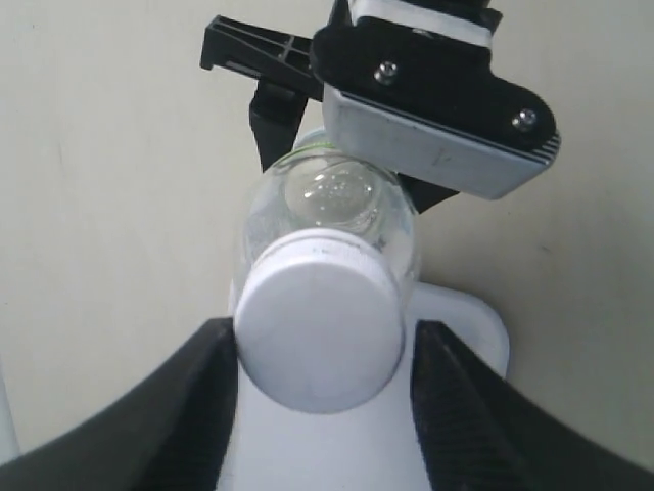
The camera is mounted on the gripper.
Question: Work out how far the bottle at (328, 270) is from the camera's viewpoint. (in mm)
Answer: 107 mm from the camera.

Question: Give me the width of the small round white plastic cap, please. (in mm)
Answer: The small round white plastic cap: about 36 mm.

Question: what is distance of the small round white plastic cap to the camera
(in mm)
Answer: 109 mm, roughly.

